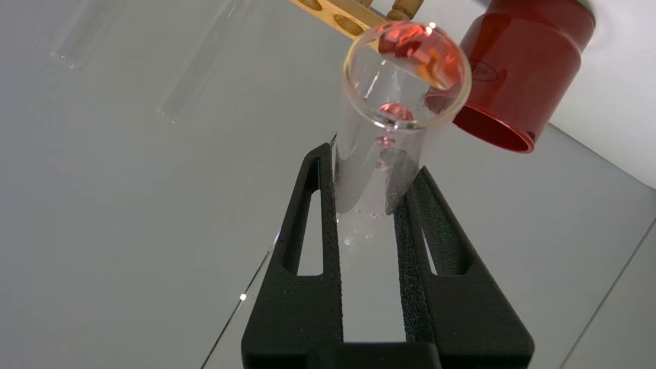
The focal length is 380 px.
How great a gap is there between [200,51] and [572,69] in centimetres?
35.7

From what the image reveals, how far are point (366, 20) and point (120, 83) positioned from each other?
1.052 ft

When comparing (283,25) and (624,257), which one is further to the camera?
(624,257)

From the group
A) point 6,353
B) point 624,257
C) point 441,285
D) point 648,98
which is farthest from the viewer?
point 624,257

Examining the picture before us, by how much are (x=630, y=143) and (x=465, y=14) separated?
0.768ft

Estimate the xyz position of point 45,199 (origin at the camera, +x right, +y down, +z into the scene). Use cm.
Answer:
(-30.9, 1.6, 41.6)

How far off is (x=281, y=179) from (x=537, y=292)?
0.364 meters

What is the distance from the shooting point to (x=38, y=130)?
40.4 centimetres

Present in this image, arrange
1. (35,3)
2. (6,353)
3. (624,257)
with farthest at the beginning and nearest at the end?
1. (624,257)
2. (6,353)
3. (35,3)

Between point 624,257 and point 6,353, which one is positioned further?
point 624,257

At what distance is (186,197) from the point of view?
0.444 meters

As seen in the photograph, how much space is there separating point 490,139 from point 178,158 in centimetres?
32.9

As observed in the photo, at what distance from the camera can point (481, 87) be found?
0.238m

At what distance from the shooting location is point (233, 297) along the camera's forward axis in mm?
472

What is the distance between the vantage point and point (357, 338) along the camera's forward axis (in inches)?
19.67

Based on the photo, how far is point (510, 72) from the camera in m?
0.233

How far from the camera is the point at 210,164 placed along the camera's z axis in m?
0.442

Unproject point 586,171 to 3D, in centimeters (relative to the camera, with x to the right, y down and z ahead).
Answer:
(32.8, -1.6, 48.0)

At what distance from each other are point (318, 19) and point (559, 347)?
52.6 cm

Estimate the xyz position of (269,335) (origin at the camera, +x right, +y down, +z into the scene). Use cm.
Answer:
(-1.1, 2.8, 7.1)

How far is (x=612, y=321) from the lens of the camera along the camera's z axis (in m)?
0.516

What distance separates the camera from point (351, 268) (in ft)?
1.589

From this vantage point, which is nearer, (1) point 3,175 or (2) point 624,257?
(1) point 3,175
